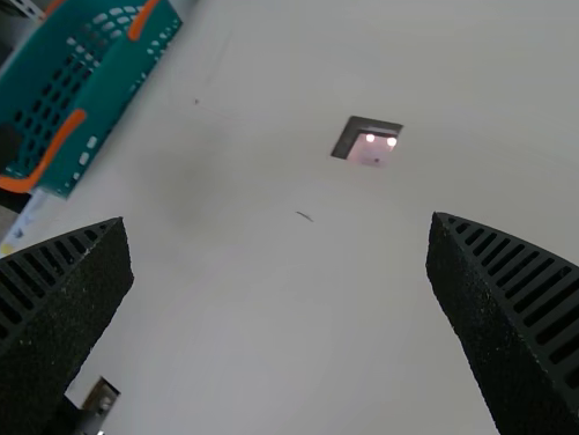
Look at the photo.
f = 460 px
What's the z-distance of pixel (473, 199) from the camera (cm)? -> Estimated at 38.1cm.
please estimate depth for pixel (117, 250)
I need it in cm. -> Its depth is about 11.4cm.
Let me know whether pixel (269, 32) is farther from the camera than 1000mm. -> no
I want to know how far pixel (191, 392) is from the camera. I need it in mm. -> 424mm from the camera.
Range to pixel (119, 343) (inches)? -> Around 19.3in.
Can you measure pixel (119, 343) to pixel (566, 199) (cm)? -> Close to 45.1cm.
